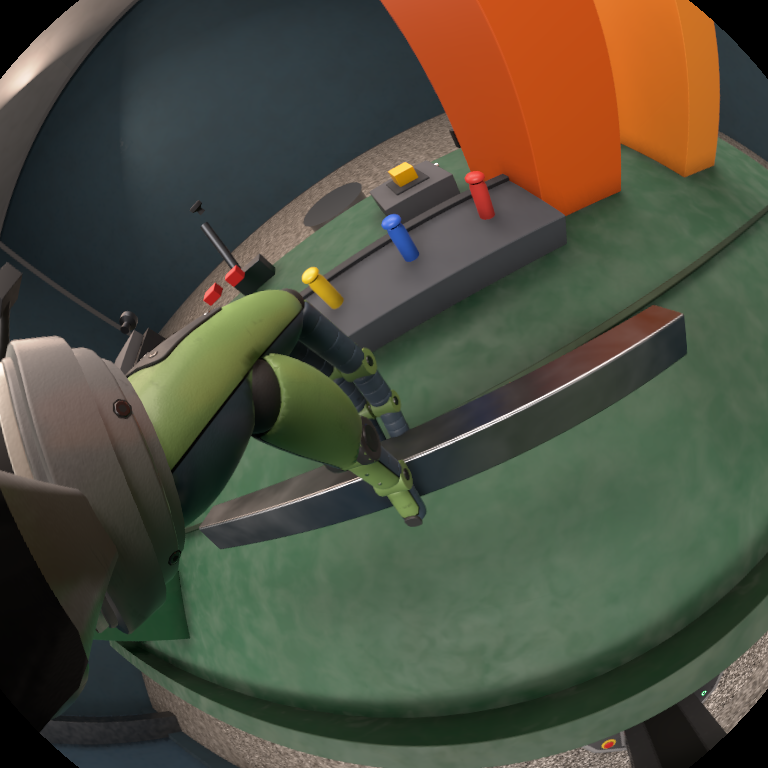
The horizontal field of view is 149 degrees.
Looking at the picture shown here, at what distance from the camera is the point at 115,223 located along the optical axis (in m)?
2.65

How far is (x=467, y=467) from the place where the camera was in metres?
0.16

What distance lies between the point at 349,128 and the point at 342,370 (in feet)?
14.61

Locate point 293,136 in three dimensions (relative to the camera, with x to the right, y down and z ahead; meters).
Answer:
(-1.201, -3.284, 2.824)

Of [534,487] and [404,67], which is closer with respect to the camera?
[534,487]

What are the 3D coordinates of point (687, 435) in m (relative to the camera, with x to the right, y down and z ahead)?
(0.289, 0.049, 0.171)

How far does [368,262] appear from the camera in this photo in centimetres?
40.2

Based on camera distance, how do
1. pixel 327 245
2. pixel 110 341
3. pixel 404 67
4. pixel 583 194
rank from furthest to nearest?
pixel 110 341
pixel 404 67
pixel 327 245
pixel 583 194

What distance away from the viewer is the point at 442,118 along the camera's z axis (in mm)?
2823

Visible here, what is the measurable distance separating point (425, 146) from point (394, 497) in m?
3.64

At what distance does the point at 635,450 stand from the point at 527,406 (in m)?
0.17

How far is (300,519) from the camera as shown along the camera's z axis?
0.593ft

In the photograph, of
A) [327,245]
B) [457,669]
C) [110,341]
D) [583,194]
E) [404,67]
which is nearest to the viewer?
[457,669]

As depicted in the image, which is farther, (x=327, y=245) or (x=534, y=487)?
(x=327, y=245)

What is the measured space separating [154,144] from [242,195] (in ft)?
5.31

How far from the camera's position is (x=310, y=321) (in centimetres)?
12.9

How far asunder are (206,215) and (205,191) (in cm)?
38.7

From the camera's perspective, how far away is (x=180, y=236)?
11.031ft

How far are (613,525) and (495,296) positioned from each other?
0.29 meters

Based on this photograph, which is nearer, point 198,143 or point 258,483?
point 258,483

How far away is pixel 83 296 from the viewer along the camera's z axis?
10.407 ft

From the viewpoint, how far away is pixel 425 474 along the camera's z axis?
0.16m

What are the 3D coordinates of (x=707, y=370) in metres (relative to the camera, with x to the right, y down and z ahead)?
(0.338, -0.014, 0.174)
